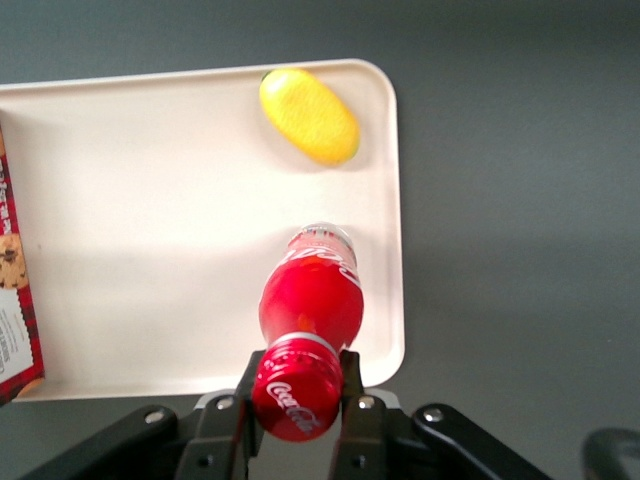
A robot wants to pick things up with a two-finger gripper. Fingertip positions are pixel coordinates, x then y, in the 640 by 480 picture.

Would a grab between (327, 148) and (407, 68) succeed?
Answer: No

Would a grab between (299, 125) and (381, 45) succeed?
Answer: No

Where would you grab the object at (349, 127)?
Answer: [[281, 154], [342, 87]]

